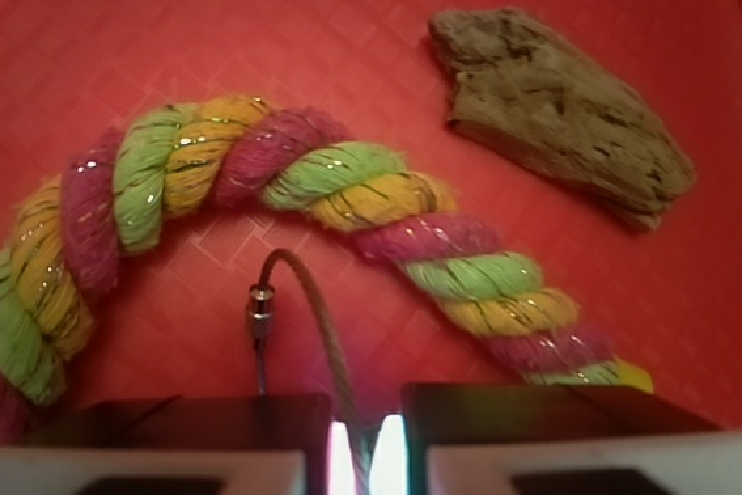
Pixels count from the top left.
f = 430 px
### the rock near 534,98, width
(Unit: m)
roughly 0.023 meters

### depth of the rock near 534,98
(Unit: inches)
Roughly 3.2 inches.

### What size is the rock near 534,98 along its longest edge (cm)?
It's 6.1 centimeters long.

